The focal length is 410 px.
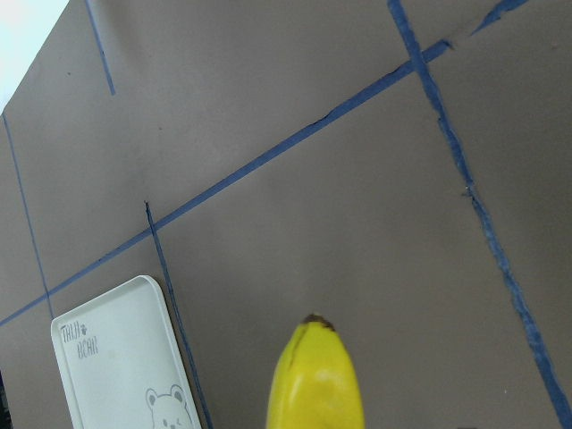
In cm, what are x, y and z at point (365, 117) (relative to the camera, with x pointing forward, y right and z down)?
(35.6, 6.7, -8.3)

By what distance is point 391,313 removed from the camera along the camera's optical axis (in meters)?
0.36

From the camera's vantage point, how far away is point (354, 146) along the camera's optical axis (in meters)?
0.36

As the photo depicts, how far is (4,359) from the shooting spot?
100.9 centimetres

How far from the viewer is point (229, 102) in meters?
0.46

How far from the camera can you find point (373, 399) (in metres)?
0.38

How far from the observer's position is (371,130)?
353 mm

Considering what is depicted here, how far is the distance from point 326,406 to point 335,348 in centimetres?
1.8

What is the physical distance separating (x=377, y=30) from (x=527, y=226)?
0.19 m

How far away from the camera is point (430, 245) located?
33.1cm

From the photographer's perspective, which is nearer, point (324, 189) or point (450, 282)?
point (450, 282)

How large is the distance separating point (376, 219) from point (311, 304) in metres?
0.11

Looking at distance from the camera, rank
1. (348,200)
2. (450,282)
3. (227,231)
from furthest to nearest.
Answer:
(227,231) > (348,200) > (450,282)

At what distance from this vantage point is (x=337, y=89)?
1.217ft

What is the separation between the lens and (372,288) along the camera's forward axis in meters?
0.37

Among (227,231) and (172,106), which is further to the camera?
(172,106)

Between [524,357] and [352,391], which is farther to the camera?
[524,357]

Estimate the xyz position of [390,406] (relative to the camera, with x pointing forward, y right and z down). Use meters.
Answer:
(0.365, 0.091, 0.171)

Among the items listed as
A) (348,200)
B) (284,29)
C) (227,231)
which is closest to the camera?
(348,200)

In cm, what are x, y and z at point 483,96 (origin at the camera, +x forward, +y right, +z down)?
(29.8, 14.2, -8.4)

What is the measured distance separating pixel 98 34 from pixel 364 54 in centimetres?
44.9

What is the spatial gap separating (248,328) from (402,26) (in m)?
0.34

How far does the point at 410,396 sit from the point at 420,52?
284 millimetres
